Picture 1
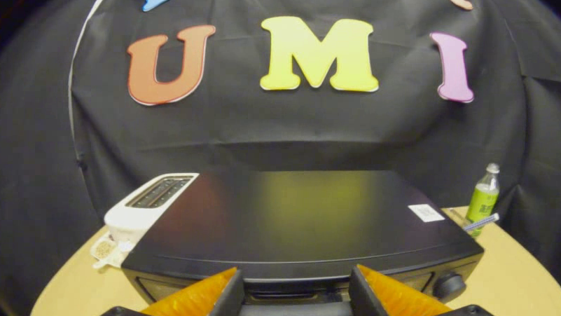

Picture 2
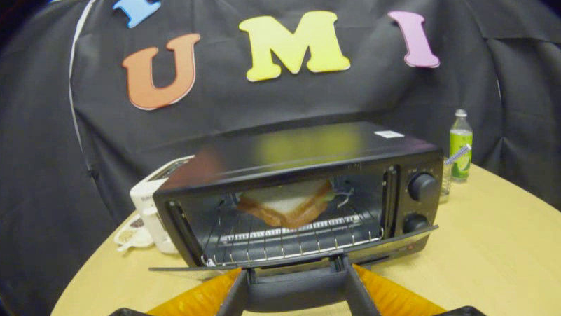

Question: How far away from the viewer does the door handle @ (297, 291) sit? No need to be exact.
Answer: 12 cm

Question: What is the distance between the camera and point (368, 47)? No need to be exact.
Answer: 69 cm

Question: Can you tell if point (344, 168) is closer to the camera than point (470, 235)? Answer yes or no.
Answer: yes

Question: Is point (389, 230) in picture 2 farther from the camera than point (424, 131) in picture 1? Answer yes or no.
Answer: no

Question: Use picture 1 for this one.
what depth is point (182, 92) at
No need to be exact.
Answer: 63 cm

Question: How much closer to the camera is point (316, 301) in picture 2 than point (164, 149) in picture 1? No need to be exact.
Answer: 52 cm

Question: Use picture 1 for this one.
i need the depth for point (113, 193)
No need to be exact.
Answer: 66 cm

